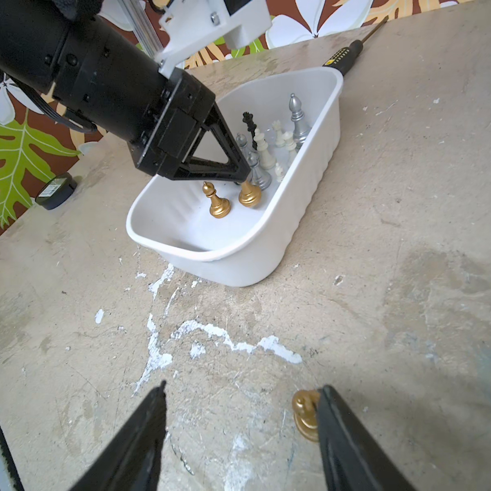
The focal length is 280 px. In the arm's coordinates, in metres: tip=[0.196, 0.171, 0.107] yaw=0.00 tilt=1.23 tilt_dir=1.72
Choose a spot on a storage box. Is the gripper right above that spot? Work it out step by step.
Storage box: at (274, 255)
Spot straight below the gripper: (307, 449)
Gap right in the image ≈ -0.003 m
Gap up in the image ≈ 0.122 m
Image right, in the arm's axes = (cos(yaw), sin(yaw)) = (cos(0.00), sin(0.00)) = (1.000, 0.000)
Image up, in the arm's axes = (-sin(yaw), cos(yaw)) = (0.000, 1.000)
Move = gap right × image right + gap up × image up = -0.003 × (1.000, 0.000) + 0.122 × (0.000, 1.000) = (-0.003, 0.122) m
Target = tip + move = (0.196, 0.171) + (-0.003, 0.122) = (0.193, 0.293) m
Distance to move = √((-0.003)² + 0.122²) = 0.122 m
Lined up (within 0.02 m)? 0.122 ≥ 0.02, so no
